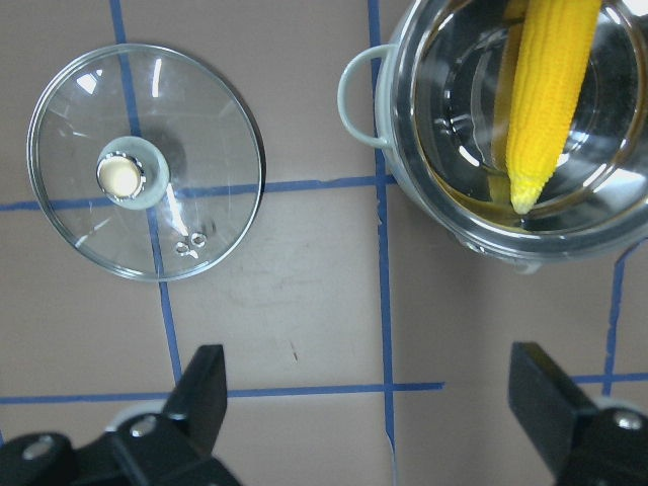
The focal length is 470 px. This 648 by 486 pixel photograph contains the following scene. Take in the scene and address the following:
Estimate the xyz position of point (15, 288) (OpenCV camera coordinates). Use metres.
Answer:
(-0.345, 0.051, 0.514)

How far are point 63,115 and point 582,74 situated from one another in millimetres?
466

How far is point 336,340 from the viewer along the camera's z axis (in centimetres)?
51.3

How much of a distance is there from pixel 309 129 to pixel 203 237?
0.156 metres

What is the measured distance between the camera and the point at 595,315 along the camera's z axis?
19.38 inches

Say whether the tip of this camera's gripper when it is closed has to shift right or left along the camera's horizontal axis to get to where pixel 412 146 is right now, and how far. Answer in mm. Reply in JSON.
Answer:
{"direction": "right", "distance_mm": 45}

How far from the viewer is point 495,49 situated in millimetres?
411

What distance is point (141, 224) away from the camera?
0.491 m

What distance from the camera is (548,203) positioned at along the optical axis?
0.407 m

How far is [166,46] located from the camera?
44.6cm

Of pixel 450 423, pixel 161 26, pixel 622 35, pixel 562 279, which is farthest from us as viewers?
pixel 450 423

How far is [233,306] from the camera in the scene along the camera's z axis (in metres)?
0.509

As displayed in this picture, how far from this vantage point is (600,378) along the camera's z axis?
1.672ft

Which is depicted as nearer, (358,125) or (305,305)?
(358,125)

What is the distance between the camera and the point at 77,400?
0.547 m

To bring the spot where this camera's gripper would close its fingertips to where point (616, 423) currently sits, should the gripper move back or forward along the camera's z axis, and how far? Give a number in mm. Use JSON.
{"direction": "back", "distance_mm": 61}

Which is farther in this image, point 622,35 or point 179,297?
point 179,297

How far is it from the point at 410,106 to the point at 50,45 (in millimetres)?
358

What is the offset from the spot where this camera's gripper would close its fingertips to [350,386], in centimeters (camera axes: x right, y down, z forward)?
(0.9, 12.2, 36.6)

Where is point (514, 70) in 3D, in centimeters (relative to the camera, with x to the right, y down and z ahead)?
(15.4, -14.5, 40.0)

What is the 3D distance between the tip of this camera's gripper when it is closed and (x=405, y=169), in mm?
201

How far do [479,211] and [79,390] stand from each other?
1.579ft

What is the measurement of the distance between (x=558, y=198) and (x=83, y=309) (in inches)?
19.35

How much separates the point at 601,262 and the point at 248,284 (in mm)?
363

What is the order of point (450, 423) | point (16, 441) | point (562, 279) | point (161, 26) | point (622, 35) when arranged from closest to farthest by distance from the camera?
point (16, 441) < point (622, 35) < point (161, 26) < point (562, 279) < point (450, 423)

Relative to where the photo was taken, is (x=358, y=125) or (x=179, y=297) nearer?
(x=358, y=125)

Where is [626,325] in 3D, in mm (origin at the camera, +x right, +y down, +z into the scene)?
(307, 88, 493)
